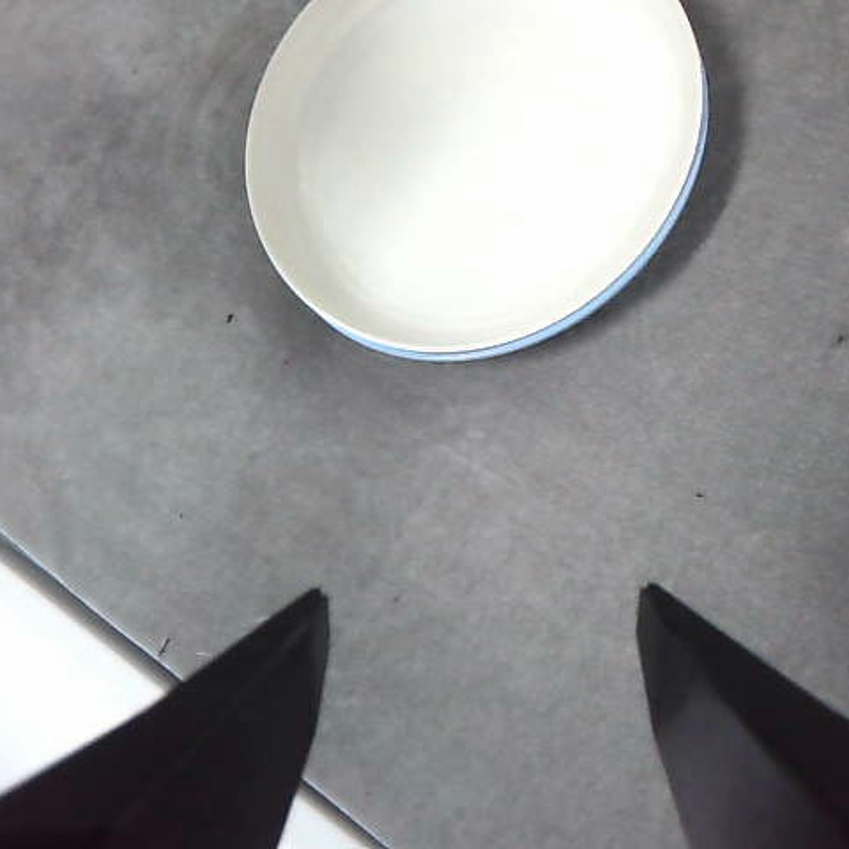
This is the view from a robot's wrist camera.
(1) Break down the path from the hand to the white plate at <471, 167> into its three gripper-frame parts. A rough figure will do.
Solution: left: 0in, then up: 2in, then forward: 11in
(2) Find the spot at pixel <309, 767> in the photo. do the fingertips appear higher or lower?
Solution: higher
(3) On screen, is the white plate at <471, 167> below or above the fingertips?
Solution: above
